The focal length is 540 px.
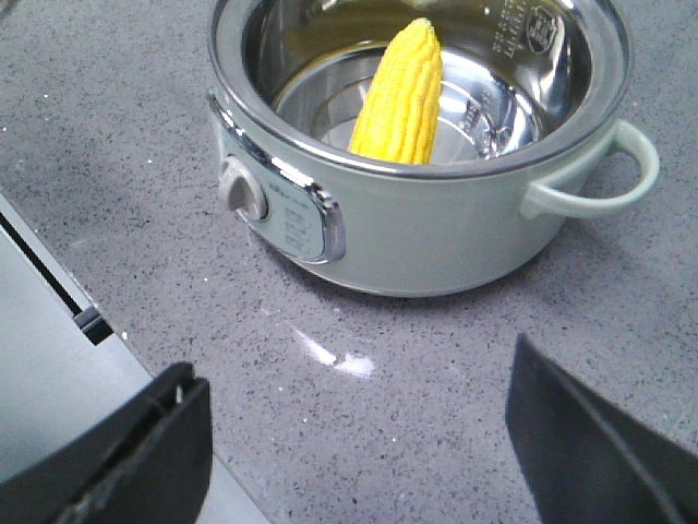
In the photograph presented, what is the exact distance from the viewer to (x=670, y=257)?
0.380 metres

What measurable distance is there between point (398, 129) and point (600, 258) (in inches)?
7.02

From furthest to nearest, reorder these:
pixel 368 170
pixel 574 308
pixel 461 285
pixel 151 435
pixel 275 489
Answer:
pixel 574 308
pixel 461 285
pixel 275 489
pixel 368 170
pixel 151 435

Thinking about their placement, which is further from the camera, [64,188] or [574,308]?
[64,188]

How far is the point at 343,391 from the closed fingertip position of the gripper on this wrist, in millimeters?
215

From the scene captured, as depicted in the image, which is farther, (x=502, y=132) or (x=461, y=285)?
(x=502, y=132)

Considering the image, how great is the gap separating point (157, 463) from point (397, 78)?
297mm

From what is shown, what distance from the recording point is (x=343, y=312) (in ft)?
1.159

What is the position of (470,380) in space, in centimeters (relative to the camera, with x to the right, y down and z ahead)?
(7.6, 8.0, 32.9)

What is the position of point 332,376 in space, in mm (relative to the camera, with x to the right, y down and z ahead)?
(-8, 78, 329)

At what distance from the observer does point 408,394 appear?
32.3 cm

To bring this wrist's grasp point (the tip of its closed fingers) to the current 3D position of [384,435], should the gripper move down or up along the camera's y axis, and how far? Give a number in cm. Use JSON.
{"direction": "down", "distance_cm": 7.5}

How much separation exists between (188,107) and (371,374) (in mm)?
280

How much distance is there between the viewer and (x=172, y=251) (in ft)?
1.242

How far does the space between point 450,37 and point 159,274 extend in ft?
0.889

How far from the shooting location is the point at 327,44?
39.4cm

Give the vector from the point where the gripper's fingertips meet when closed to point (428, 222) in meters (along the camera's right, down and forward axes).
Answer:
(0.038, -0.046, 0.151)

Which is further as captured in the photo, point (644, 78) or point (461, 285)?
point (644, 78)

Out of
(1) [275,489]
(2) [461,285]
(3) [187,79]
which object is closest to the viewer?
(1) [275,489]

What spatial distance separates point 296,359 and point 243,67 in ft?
0.575

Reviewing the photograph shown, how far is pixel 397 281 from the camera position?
1.016ft

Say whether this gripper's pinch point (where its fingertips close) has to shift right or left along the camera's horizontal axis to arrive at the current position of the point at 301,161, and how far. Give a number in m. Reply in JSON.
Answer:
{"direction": "left", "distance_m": 0.024}

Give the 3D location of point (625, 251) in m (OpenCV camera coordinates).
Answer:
(0.198, 0.002, 0.383)

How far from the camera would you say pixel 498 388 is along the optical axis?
32.7cm

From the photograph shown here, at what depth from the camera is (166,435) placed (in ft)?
0.304

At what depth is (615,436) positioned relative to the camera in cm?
7.9

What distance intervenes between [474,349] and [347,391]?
0.279 ft
